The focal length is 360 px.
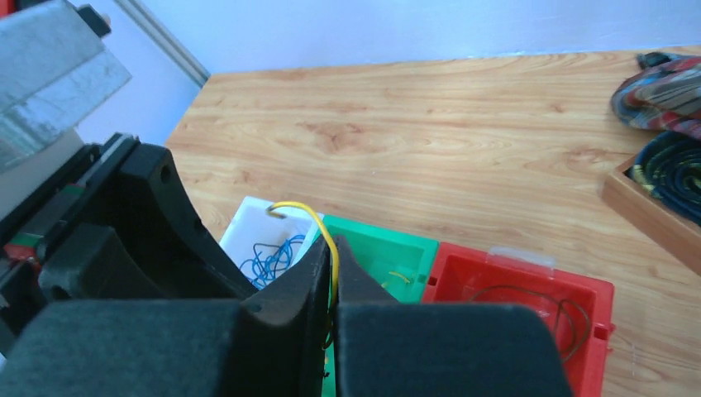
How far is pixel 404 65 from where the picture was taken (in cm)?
54.5

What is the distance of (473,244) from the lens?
1.192 ft

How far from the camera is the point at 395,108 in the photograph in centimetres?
50.8

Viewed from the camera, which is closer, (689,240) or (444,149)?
(689,240)

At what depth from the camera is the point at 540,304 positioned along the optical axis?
287mm

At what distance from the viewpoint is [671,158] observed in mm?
280

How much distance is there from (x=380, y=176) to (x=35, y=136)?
394mm

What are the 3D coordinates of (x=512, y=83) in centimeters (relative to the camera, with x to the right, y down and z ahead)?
(20.7, -14.2, 44.4)

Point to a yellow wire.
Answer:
(311, 212)

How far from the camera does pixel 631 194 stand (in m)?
0.285

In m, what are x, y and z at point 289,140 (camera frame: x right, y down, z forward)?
(-0.093, -0.091, 0.574)

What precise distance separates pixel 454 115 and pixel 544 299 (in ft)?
0.853

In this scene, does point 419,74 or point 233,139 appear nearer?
point 419,74

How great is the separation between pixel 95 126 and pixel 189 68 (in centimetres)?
23.3

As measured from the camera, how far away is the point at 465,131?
437 mm

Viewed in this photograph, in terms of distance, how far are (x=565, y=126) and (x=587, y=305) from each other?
22.2 centimetres

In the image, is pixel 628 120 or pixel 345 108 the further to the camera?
pixel 345 108

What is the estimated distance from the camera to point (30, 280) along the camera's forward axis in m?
0.107
